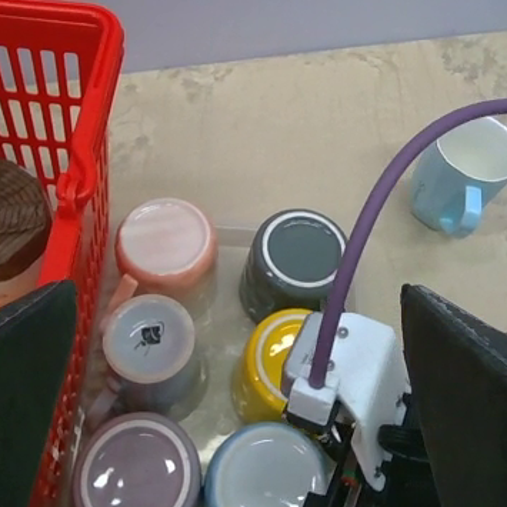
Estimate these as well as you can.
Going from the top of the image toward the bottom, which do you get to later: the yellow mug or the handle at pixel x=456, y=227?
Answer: the yellow mug
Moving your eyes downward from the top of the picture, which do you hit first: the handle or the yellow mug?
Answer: the handle
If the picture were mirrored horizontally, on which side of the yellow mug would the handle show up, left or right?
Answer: left
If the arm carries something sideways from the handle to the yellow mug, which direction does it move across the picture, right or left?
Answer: left
